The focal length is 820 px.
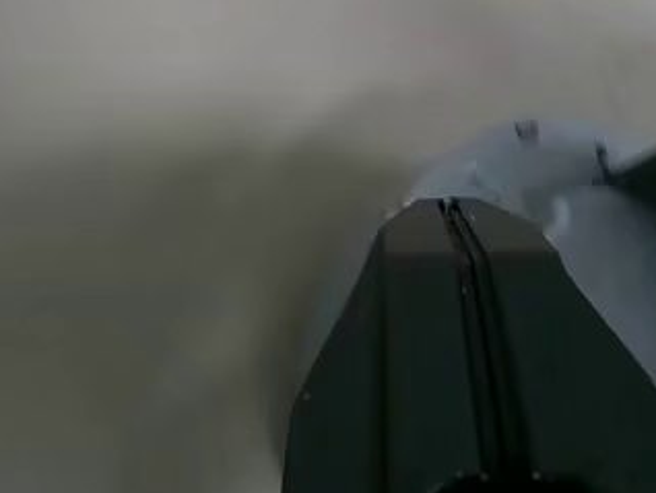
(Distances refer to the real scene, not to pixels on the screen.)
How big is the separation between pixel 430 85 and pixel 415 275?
0.10 metres

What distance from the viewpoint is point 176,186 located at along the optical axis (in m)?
0.14

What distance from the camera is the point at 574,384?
6.4cm

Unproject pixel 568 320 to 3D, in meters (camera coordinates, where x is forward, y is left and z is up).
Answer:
(0.068, -0.020, -0.006)

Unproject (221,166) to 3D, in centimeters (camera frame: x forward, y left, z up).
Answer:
(14.2, 1.8, 1.4)

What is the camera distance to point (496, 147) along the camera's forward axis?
13.4 cm

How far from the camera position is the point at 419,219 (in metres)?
0.09

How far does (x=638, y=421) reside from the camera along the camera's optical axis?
0.06 meters

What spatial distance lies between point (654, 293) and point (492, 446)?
0.283ft

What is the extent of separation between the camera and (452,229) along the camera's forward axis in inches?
3.24

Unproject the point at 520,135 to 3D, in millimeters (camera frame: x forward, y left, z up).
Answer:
(136, -33, 19)

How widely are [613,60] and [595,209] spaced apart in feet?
0.26

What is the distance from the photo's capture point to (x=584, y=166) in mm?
139

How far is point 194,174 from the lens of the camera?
5.47 inches

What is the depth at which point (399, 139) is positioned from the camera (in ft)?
0.53
